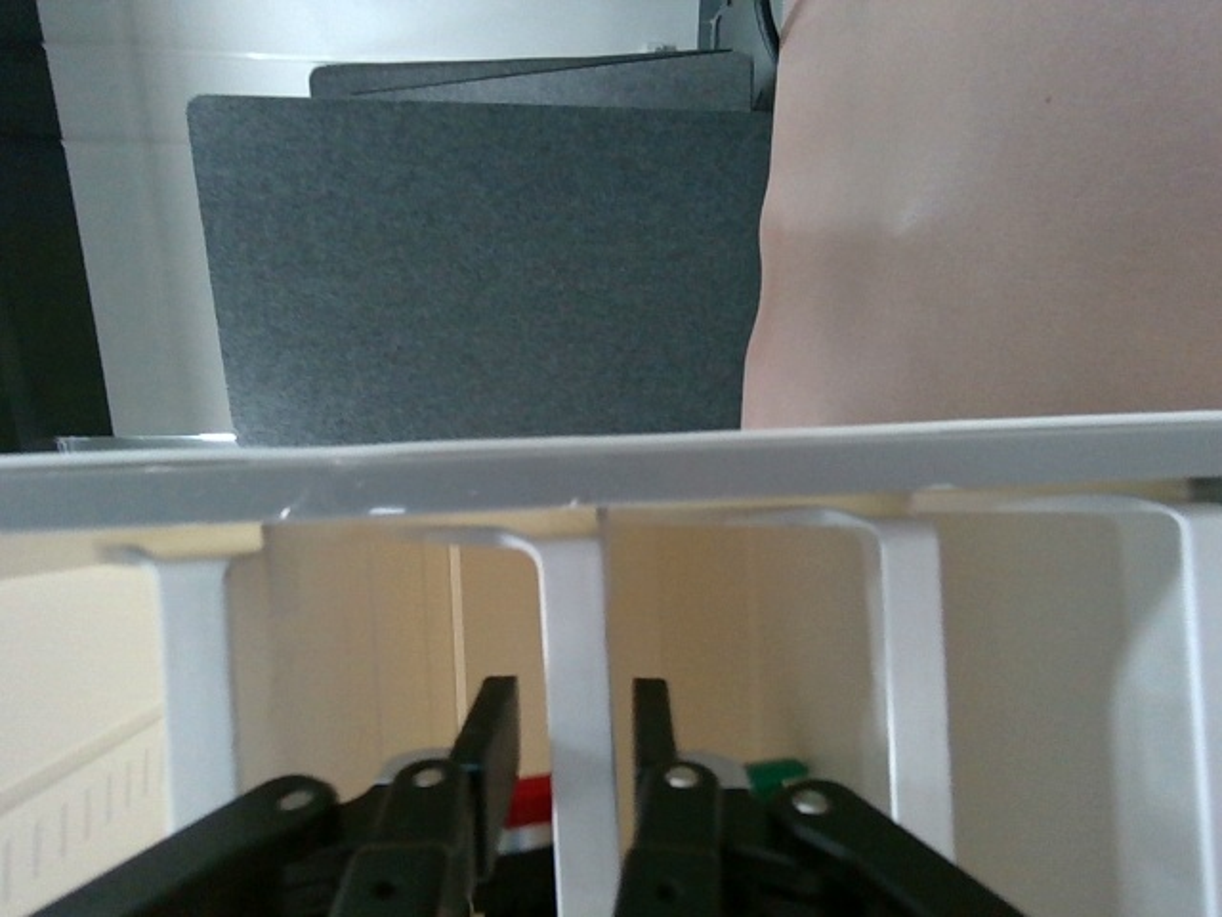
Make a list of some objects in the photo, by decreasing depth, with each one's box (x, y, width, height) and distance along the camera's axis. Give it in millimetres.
- pink sheet: [743, 0, 479, 428], 276 mm
- red object: [506, 774, 46, 55], 191 mm

